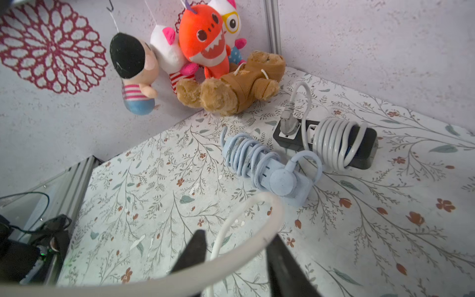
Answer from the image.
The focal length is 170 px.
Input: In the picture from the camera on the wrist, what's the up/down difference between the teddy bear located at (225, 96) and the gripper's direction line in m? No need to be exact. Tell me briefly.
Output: About 0.02 m up.
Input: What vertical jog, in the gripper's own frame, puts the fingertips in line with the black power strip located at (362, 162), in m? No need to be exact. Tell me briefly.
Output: Move 0.03 m down.
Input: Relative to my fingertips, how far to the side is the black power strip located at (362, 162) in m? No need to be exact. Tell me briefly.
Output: About 0.17 m right.
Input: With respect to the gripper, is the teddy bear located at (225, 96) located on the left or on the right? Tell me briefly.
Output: My answer: left.
